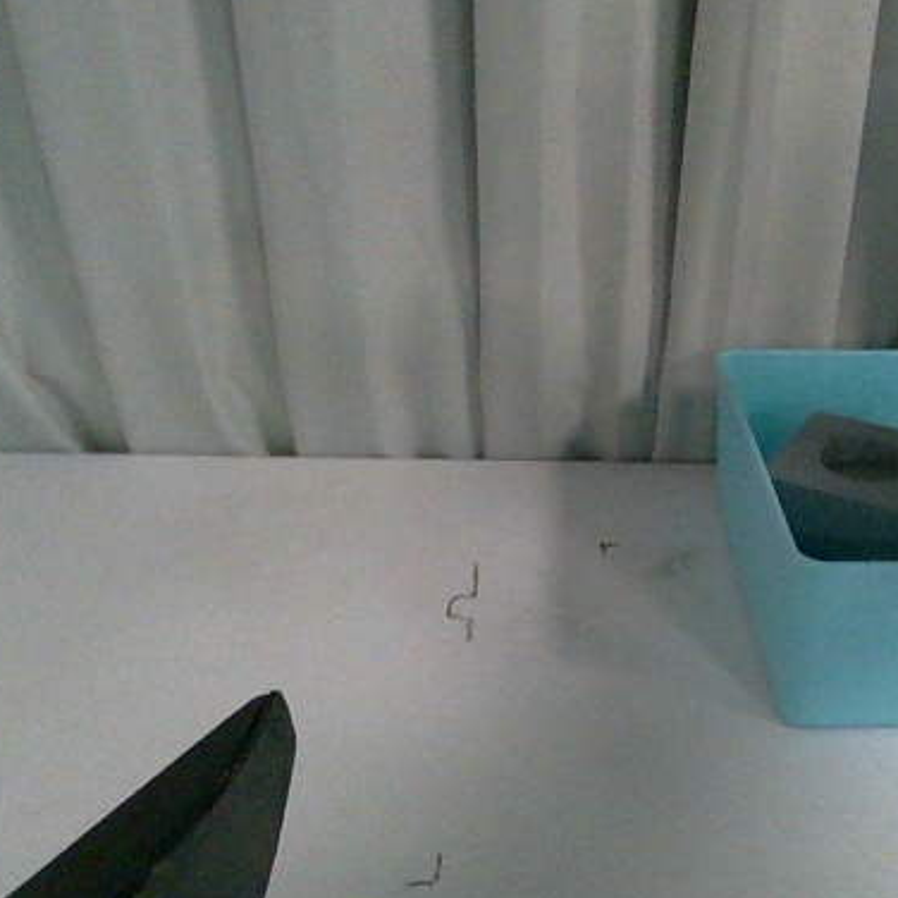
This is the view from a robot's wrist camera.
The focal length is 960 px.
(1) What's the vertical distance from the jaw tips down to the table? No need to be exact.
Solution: The drop is 263 mm.
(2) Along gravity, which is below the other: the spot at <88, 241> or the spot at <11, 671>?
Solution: The spot at <11, 671> is lower.
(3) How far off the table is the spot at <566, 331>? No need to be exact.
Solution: It's 102 mm up.
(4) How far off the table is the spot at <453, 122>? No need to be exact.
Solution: Its height is 230 mm.
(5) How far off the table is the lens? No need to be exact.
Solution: It's 335 mm up.
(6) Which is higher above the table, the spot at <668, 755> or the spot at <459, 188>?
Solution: The spot at <459, 188> is higher.
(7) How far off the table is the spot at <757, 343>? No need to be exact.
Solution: Its height is 99 mm.
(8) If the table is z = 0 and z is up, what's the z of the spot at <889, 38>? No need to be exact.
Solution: It's 278 mm up.
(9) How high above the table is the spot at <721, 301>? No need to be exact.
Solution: Its height is 128 mm.
